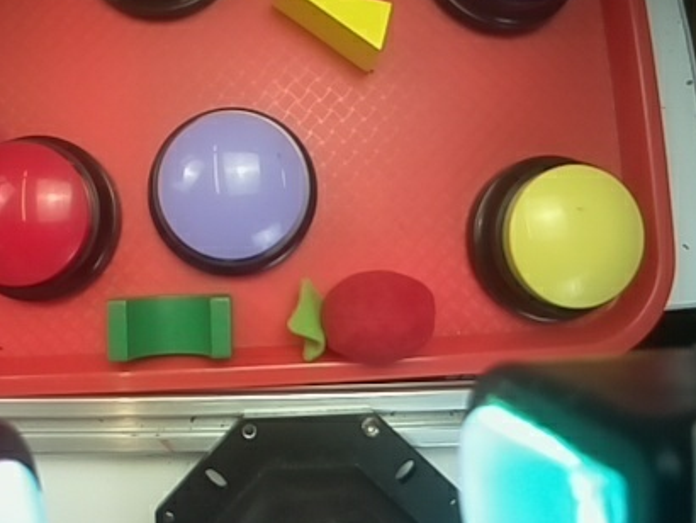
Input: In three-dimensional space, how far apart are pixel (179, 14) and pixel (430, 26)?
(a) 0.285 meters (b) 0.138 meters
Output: b
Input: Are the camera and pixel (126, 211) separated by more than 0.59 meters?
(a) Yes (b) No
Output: b
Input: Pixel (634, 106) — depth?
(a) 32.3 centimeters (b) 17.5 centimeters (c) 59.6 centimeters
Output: a
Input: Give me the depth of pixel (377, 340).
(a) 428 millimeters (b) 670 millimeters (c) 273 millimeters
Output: c
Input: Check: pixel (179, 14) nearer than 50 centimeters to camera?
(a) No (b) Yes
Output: b
